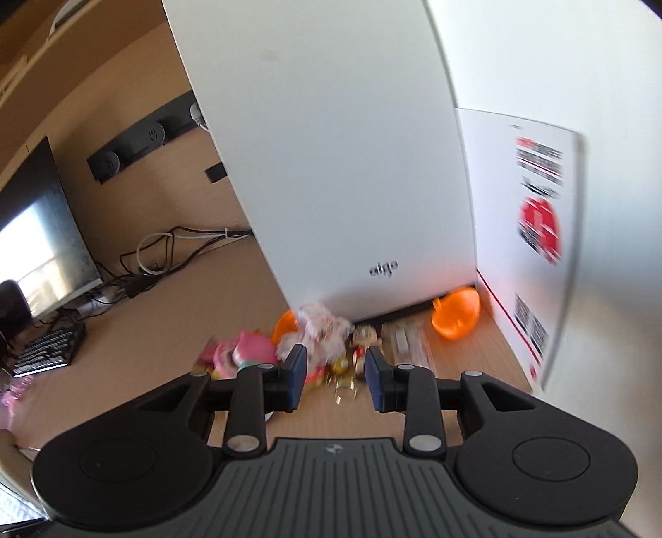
what's the real distance point 482,283 to the cloth near 323,327
I need it in centimetres. Answer: 17.1 centimetres
Point 142,201: how much farther than point 277,125? I need it in centimetres. Answer: 39.8 centimetres
Tell me the distance between point 449,334 and point 142,201. I need it in centimetres. Answer: 70.2 centimetres
I'd like the distance from the camera to the cloth near 323,327. I need it in centimetres. Answer: 29.7 centimetres
Find out if point 449,334 is farther than 20 centimetres from the camera
Yes or no? Answer: yes
Measure how much further back point 482,283 is relative to point 331,431. I need it in centimetres. Answer: 4.8 centimetres
Point 277,125 and point 278,75: distance? I need it in centimetres. Answer: 4.1 centimetres
